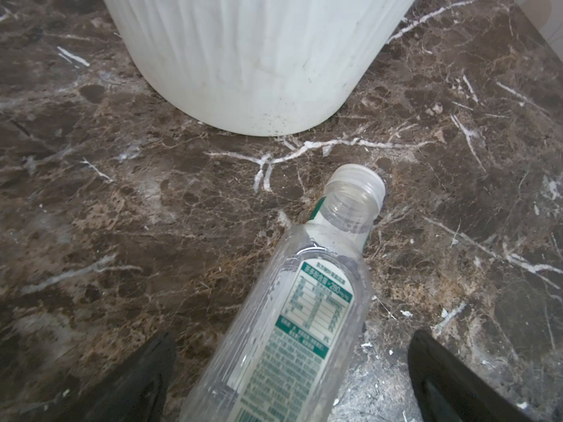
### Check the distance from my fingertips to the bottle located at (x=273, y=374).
Roughly 1.7 centimeters.

